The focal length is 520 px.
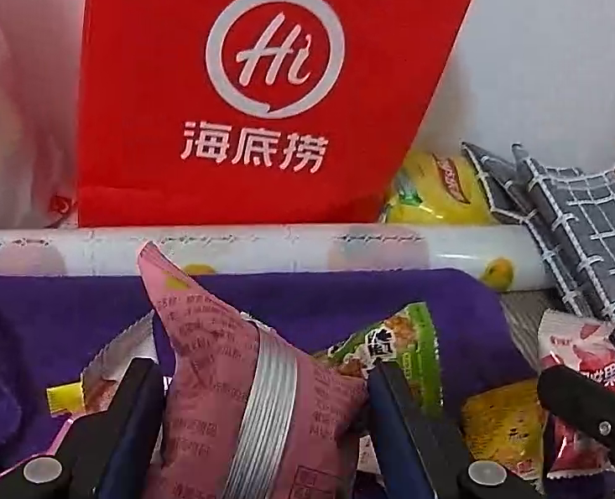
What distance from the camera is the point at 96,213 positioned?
12.78 inches

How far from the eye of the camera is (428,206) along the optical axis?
433mm

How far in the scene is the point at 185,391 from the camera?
98 millimetres

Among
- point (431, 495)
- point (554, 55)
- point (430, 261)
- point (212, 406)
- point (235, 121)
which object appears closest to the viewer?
point (431, 495)

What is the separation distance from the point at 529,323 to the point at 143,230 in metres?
0.32

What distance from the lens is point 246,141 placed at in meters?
0.32

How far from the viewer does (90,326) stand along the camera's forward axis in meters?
0.27

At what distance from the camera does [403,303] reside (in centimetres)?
35.5

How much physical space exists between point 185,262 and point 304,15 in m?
0.16

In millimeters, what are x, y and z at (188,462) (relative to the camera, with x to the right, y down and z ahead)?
(-22, 40, 89)

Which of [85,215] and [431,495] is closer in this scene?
[431,495]

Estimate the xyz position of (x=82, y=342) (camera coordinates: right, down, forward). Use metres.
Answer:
(-0.125, 0.053, 0.267)

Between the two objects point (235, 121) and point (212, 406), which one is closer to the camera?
point (212, 406)

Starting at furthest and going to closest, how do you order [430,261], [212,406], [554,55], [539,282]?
[554,55] → [539,282] → [430,261] → [212,406]

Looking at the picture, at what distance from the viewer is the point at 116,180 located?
1.036 ft

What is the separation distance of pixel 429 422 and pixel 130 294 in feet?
0.73

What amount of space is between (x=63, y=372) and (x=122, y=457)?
0.657 ft

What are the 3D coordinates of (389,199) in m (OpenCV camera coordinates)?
(0.067, -0.041, 0.416)

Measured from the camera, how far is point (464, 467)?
0.08m

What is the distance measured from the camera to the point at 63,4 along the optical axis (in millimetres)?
315

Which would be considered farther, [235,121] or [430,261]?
[430,261]

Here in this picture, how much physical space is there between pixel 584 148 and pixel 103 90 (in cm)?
58.4

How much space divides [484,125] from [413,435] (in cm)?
49.6
